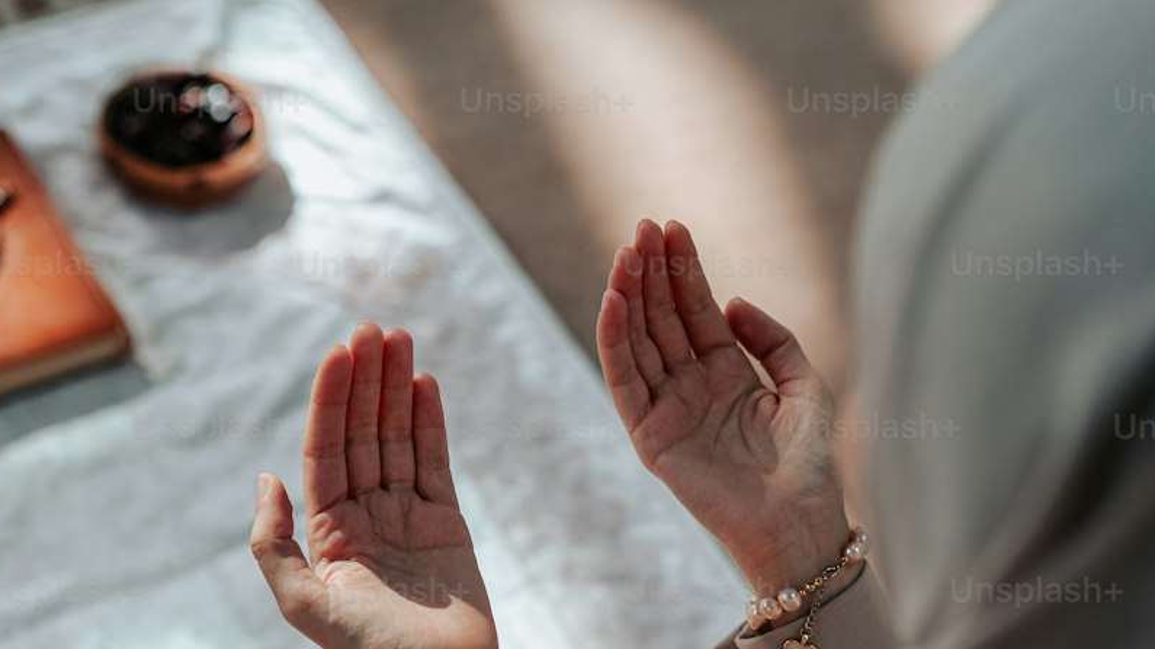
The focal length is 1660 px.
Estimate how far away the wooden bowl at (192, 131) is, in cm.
227.1
